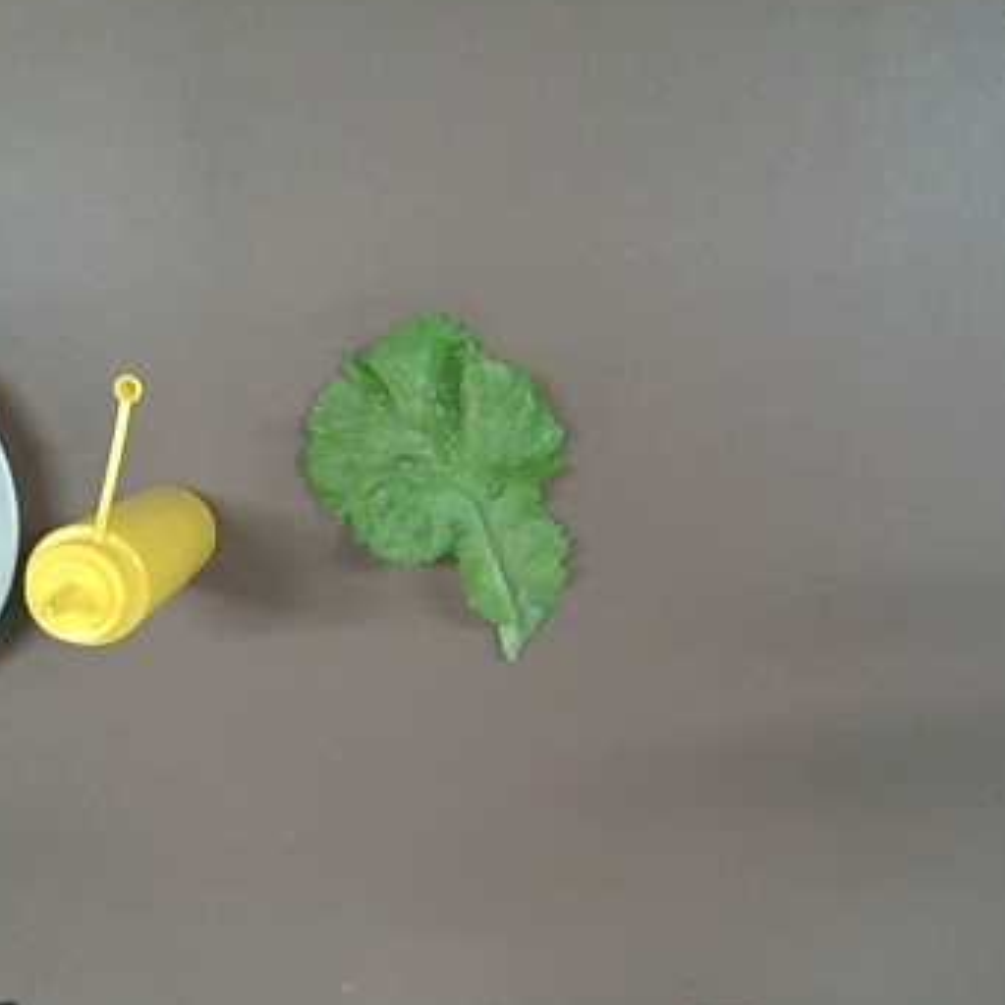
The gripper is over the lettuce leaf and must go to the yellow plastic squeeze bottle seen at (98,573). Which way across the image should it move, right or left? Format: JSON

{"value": "left"}

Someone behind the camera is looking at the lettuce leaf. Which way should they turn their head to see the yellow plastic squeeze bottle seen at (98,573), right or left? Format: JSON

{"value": "left"}

